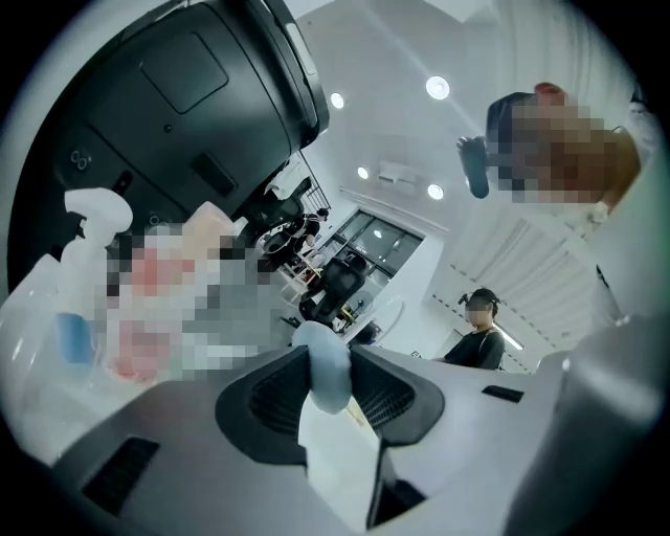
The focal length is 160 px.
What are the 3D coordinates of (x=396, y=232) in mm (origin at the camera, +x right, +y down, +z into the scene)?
(2432, -1319, 5691)

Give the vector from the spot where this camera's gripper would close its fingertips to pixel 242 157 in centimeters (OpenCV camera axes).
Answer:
(-21.8, -31.1, 18.5)

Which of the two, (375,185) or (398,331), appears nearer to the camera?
(398,331)

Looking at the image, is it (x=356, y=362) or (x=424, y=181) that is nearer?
(x=356, y=362)

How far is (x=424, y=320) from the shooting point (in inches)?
157.79

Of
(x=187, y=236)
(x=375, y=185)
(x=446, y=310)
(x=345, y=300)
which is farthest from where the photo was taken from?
(x=375, y=185)

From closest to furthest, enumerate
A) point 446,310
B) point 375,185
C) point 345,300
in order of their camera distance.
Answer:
point 345,300, point 446,310, point 375,185

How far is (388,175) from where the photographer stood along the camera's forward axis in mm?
4679

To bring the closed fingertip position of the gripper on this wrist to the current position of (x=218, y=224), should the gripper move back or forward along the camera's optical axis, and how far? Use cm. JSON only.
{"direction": "back", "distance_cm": 1.9}

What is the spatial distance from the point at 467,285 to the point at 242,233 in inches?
146.89

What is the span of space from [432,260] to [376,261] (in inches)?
74.95

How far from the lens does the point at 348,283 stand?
4.916ft

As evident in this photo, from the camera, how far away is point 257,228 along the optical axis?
1.04 meters

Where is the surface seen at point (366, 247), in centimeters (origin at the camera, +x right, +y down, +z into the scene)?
(130.3, -75.2, 583.9)

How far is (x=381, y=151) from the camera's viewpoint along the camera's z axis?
434.4 cm

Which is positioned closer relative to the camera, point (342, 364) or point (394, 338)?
point (342, 364)

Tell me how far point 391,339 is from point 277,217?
4.39 m

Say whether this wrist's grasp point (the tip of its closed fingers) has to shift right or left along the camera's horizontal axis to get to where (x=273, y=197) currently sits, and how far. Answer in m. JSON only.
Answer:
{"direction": "left", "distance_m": 0.385}

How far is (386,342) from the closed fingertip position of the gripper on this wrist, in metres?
4.76

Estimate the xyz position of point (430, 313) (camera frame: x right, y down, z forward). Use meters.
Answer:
(2.841, 1.336, 4.029)

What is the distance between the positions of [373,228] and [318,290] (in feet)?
17.01

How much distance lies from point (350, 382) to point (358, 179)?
7.15 m

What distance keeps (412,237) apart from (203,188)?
6122mm

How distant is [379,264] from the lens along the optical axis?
17.572ft

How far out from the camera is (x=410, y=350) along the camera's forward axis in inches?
150.44

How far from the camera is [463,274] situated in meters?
2.49

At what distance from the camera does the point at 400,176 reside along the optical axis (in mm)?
4640
